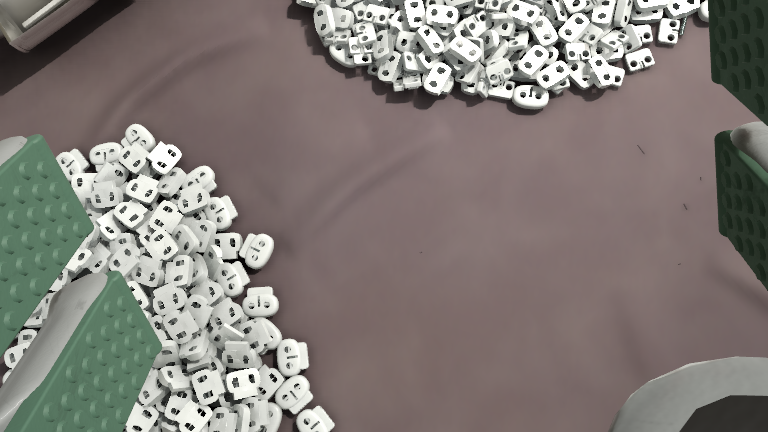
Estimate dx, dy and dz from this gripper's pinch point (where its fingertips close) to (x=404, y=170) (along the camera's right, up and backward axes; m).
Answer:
(0.012, 0.022, -0.321)

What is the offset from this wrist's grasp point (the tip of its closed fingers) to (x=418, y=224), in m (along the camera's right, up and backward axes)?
(0.020, -0.011, -0.314)

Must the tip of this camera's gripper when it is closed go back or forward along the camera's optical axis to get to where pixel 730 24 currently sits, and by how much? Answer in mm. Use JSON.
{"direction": "back", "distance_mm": 25}

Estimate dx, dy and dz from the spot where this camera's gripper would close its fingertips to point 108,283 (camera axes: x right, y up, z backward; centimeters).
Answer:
(-5.3, -1.8, -0.8)

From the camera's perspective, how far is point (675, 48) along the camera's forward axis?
449mm

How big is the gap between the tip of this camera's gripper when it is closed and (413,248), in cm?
31.3

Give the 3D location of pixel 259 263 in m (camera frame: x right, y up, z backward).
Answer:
(-0.076, -0.029, -0.442)

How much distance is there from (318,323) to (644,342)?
0.190 meters

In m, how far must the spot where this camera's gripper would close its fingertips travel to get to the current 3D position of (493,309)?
0.313

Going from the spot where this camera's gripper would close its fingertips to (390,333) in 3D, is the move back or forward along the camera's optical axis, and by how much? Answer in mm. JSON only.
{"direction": "forward", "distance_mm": 303}

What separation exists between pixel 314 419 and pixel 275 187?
0.468ft

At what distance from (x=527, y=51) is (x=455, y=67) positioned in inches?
1.85

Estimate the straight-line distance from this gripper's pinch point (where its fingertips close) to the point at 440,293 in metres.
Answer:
0.311

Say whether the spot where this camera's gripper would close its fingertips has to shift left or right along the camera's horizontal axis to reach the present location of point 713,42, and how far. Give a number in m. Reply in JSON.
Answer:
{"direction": "right", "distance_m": 0.050}

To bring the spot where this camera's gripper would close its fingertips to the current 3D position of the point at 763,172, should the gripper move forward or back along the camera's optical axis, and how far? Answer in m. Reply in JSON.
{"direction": "back", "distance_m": 0.019}

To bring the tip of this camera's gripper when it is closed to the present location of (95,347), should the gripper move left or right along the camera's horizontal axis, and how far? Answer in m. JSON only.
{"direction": "left", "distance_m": 0.052}

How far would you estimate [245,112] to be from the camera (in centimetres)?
46.9

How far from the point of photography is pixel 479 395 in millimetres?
420

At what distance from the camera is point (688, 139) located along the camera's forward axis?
17.20 inches

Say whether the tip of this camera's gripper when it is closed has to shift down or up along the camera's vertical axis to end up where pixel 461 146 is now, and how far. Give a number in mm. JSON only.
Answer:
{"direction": "up", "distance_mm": 37}
